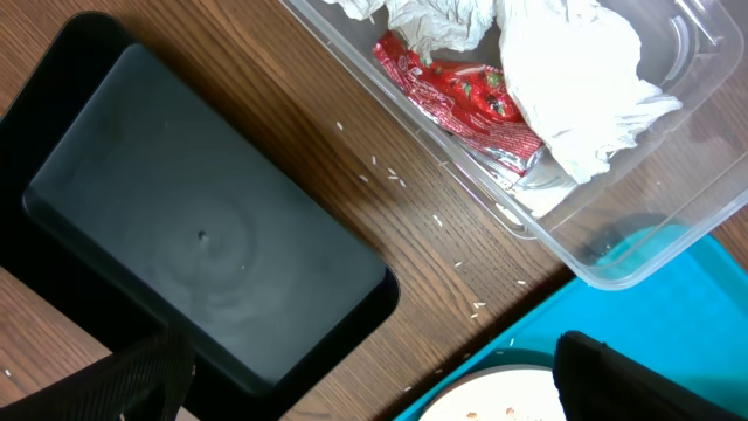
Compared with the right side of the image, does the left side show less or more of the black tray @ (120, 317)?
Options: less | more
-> more
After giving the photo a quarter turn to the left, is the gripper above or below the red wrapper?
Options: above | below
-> below
